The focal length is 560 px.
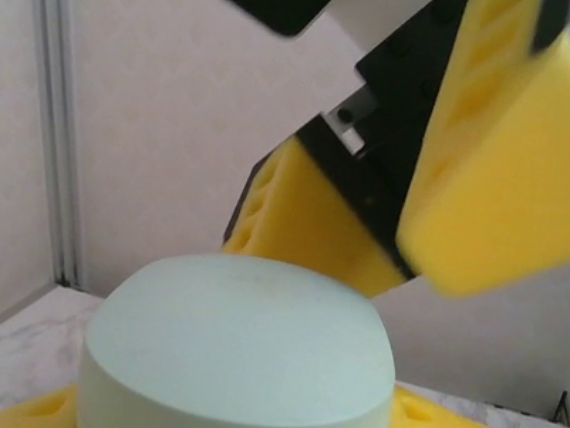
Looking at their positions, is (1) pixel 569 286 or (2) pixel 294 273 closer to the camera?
(2) pixel 294 273

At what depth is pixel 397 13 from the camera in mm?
166

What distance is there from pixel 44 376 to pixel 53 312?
5.80 inches

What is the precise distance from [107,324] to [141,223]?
0.766 metres

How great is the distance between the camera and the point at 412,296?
725 mm

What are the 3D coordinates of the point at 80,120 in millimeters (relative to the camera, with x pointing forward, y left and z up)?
(791, 299, 137)

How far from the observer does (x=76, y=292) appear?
801 millimetres

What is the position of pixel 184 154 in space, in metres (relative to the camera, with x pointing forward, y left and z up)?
(0.760, 0.140, 0.082)

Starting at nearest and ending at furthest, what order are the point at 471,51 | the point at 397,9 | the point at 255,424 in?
1. the point at 255,424
2. the point at 471,51
3. the point at 397,9

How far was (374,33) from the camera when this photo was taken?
0.570 ft

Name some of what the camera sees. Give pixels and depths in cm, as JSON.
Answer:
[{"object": "pale green charging case", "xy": [236, 425], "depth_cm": 6.1}]

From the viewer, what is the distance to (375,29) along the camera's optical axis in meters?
0.173

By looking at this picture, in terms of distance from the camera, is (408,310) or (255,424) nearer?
(255,424)

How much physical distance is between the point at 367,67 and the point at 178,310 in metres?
0.111

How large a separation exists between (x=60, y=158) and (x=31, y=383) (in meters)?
0.340

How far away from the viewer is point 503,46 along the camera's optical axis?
99 millimetres

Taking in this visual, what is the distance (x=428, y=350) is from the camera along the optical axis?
0.741m

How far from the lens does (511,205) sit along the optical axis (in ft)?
0.285
